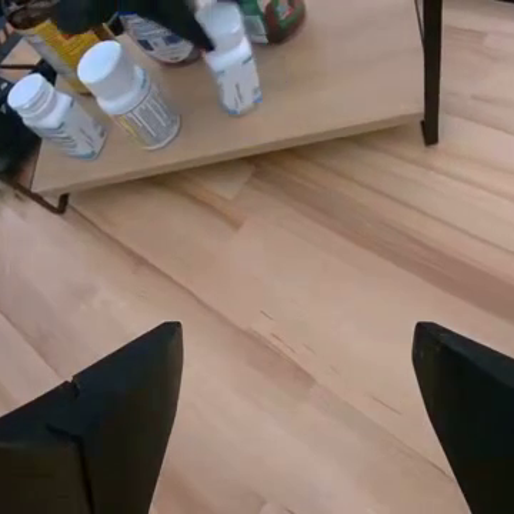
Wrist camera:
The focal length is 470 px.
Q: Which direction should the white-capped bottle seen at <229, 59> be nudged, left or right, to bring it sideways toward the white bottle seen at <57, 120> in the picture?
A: Left.
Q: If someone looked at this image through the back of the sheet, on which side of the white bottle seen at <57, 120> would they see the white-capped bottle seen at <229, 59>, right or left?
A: Left.
